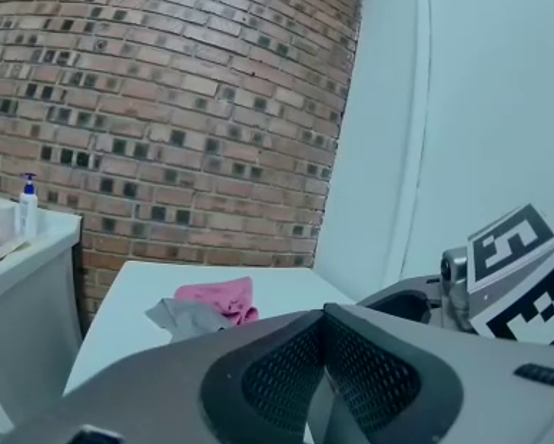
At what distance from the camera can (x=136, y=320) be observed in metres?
0.356

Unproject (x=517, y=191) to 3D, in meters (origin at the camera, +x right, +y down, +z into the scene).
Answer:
(0.441, -0.050, 0.248)

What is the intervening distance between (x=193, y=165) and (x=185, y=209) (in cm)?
14.4

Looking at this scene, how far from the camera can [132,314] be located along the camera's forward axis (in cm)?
36.5

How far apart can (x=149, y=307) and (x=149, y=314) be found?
1.28 inches

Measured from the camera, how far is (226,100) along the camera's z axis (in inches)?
25.92

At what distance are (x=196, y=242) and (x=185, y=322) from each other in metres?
0.396

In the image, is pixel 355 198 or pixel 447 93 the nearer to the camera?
pixel 447 93

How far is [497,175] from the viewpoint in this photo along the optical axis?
0.285 metres

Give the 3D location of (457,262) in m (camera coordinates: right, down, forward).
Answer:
(0.121, 0.031, 0.115)

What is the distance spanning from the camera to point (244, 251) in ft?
2.575

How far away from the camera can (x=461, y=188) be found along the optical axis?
1.174ft

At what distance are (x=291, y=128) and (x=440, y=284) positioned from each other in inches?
28.65

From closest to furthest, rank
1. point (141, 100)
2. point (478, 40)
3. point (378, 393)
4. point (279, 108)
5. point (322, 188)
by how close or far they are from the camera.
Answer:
point (378, 393)
point (478, 40)
point (141, 100)
point (279, 108)
point (322, 188)

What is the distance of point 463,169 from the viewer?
35.5 cm

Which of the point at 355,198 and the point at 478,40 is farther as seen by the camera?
the point at 355,198

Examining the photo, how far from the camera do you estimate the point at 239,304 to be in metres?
0.439

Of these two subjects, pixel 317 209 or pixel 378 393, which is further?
pixel 317 209

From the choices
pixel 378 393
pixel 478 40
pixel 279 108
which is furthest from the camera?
pixel 279 108

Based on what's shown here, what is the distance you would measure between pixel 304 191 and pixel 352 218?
224 mm

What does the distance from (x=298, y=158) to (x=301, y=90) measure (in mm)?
260

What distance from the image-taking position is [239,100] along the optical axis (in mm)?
671

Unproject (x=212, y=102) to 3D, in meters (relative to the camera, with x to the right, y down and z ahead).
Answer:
(-0.221, -0.382, 0.646)
